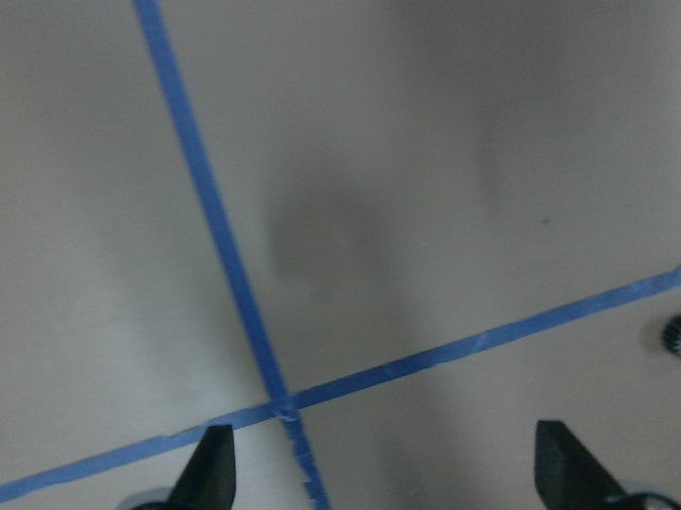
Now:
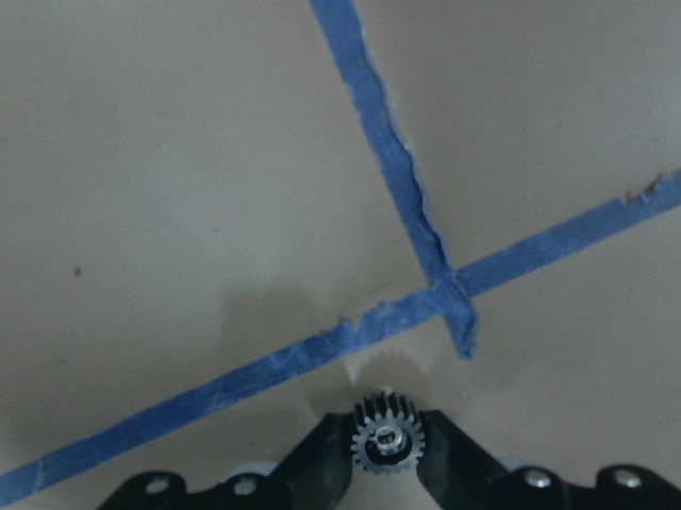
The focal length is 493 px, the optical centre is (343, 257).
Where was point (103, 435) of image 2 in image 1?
[526, 321]
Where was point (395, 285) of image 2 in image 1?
out of view
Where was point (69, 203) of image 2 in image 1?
[551, 181]
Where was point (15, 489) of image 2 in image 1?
[463, 350]
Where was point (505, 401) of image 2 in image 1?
out of view
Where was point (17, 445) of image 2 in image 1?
[475, 322]
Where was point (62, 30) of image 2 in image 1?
[578, 89]
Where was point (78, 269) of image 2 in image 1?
[543, 219]
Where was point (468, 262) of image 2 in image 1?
out of view
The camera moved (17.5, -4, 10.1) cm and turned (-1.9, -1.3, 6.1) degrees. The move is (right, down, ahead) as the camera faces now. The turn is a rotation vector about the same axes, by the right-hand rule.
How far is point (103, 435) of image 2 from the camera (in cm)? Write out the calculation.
In image 1: (526, 321)
Lens distortion: small
Corrected for the turn = (526, 321) rotated by (1.9, 1.3, -6.1) degrees = (543, 284)
Shift in x = 543 - 103 = 440 px
Pixels from centre = 543 - 343 = 200 px
Depth = (focal length * move right - pixels from centre * move ahead) / shift = (493 * 17.5 - 200 * 10.1) / 440 = (8627.5 - 2020) / 440 = 6607.5 / 440 = 15.0 cm
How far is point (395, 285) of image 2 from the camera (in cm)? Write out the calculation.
In image 1: out of view, so can't triangulate
Depth ~ 14.3 cm
